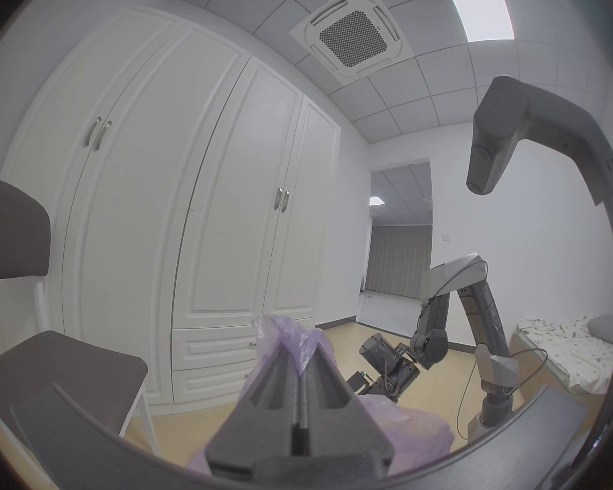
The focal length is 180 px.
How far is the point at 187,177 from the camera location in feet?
1.793

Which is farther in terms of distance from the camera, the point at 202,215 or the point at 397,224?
the point at 397,224

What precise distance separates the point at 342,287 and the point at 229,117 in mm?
2159

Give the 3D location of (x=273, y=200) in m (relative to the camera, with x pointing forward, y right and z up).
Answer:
(0.826, -0.154, 0.211)

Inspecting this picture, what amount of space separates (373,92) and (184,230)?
256.1 cm

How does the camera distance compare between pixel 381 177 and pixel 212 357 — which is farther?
pixel 381 177

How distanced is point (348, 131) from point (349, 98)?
1.597 feet

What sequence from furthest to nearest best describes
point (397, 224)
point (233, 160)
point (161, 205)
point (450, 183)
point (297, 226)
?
1. point (397, 224)
2. point (450, 183)
3. point (297, 226)
4. point (233, 160)
5. point (161, 205)

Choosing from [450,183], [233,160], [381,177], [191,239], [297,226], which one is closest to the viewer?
[191,239]

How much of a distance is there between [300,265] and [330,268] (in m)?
1.176

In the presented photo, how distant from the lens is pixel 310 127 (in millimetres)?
983

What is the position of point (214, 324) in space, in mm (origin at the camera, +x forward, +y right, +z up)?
(638, -368, -323)

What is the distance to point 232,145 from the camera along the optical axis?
66.0cm

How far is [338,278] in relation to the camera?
2.222 m

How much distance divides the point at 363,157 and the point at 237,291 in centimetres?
280.2

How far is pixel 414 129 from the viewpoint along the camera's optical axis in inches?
86.80

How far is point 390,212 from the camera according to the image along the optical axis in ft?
18.127

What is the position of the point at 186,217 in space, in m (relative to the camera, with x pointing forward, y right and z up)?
(0.558, -0.421, 0.099)

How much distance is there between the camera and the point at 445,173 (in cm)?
193.1

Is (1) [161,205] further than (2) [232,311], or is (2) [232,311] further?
(2) [232,311]

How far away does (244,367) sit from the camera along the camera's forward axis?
731 millimetres

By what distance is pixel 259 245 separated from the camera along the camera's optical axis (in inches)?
30.84

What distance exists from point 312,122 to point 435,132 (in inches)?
90.05
